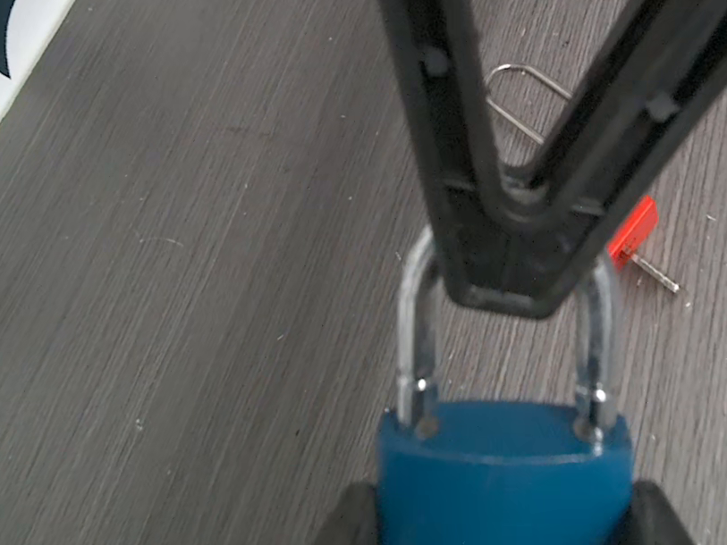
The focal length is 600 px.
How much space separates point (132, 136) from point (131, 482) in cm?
18.0

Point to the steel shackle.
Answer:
[419,334]

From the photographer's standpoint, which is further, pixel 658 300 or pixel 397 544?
pixel 658 300

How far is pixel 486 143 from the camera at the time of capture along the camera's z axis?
6.8cm

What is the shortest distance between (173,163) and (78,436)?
0.134 meters

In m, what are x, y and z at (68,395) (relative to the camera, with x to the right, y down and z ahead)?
(-0.138, 0.052, 0.347)

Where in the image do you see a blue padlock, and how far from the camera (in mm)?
(500,538), 89 mm

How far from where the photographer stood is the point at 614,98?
0.066 m

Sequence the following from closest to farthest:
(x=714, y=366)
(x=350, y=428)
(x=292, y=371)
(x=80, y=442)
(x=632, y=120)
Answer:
1. (x=632, y=120)
2. (x=714, y=366)
3. (x=350, y=428)
4. (x=292, y=371)
5. (x=80, y=442)

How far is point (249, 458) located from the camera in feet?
0.936

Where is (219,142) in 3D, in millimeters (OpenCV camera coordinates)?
(-75, -70, 350)

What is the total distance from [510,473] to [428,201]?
3.9 centimetres

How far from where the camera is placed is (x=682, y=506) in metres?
0.197

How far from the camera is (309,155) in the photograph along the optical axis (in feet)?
1.039

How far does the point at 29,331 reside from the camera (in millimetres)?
374

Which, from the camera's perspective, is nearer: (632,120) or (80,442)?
(632,120)

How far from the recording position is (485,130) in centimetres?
6.7

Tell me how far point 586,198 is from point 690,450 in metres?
0.170

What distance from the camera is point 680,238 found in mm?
216
